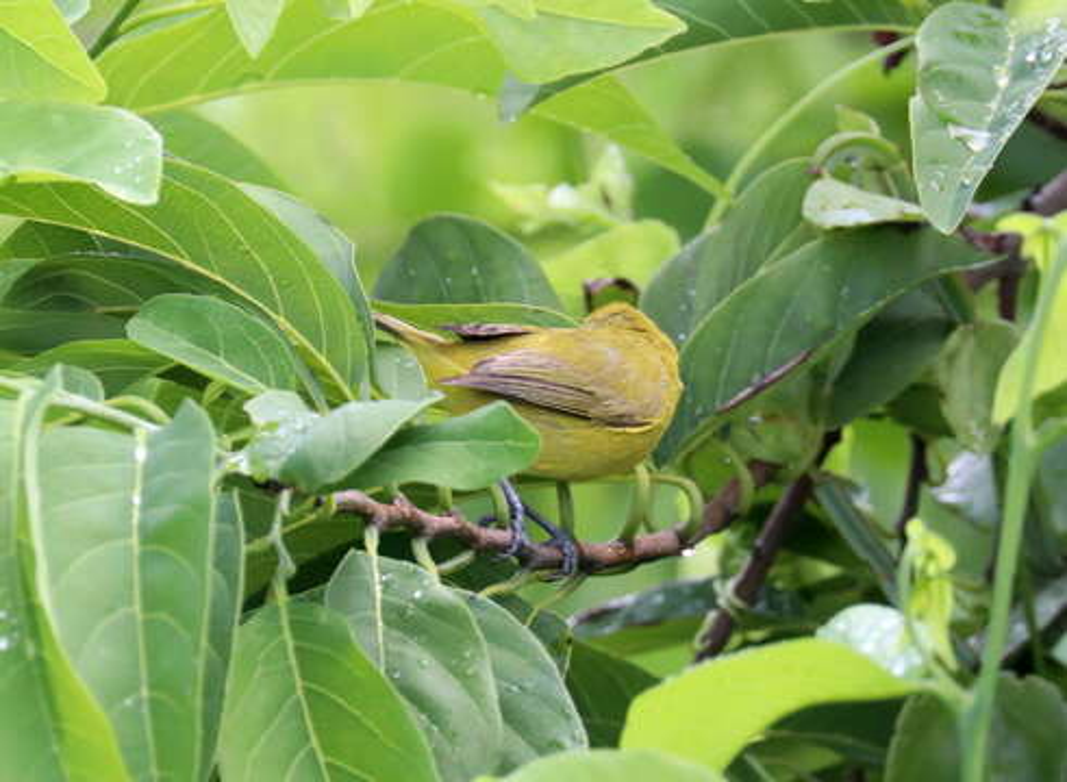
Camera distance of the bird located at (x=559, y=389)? Close to 910 mm.
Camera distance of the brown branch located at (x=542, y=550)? Close to 691 mm.
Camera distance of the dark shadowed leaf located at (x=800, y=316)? Close to 772 mm.
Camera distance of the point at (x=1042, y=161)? Close to 885 mm.
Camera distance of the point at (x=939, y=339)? Close to 792 mm.
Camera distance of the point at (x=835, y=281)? Close to 771 mm.
